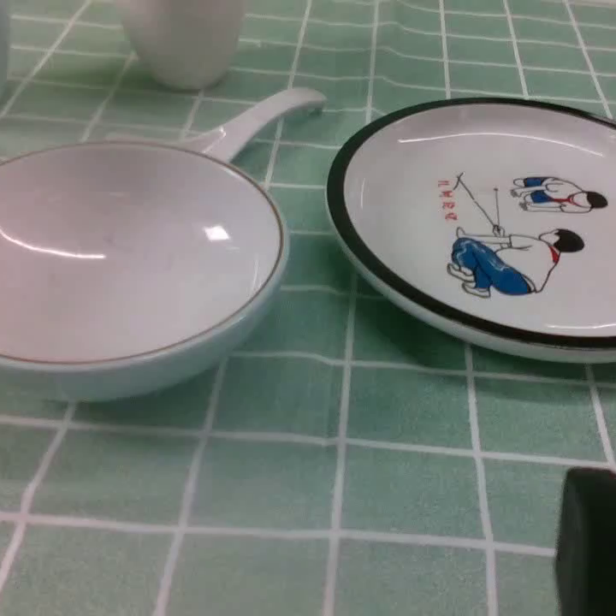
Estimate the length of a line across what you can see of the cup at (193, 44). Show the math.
Actual size ≈ 5.6 cm
Edges: (132, 44), (237, 44)
Size in the image = 237 - 132 = 105 px
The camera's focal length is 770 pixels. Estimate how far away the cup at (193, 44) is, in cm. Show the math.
Depth = focal length × actual size / size in the image = 770 × 5.6 / 105 = 41.1 cm
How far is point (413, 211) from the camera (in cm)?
37.0
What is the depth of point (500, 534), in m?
0.252
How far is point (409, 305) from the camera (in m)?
0.301
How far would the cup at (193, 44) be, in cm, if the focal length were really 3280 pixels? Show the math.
Depth = focal length × actual size / size in the image = 3280 × 5.6 / 105 = 174.9 cm
